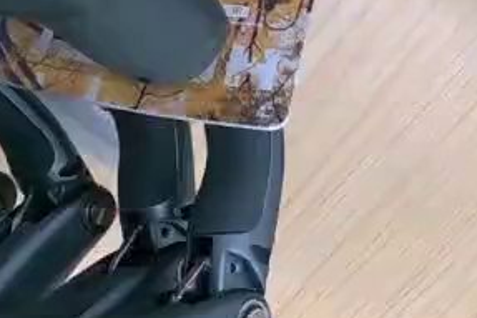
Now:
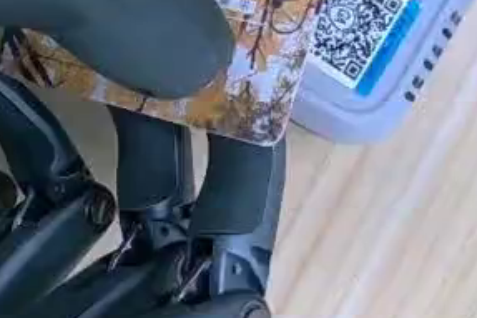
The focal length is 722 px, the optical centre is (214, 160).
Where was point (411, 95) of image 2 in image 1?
hidden
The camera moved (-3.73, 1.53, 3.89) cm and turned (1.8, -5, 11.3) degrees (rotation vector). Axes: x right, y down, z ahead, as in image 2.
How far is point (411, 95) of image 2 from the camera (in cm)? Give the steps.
Same point in image 1: hidden, so can't triangulate
Estimated depth: about 16.7 cm
